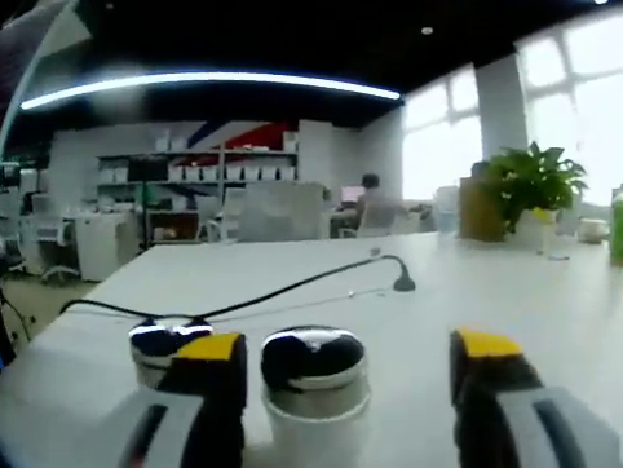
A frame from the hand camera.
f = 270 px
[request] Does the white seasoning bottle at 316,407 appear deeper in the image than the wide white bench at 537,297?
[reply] No
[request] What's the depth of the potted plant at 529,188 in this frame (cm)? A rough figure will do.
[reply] 65 centimeters
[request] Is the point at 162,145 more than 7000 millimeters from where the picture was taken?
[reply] No
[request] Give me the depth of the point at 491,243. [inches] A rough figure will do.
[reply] 31 inches
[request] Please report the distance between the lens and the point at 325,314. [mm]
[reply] 347 millimeters
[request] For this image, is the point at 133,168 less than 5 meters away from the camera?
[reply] Yes
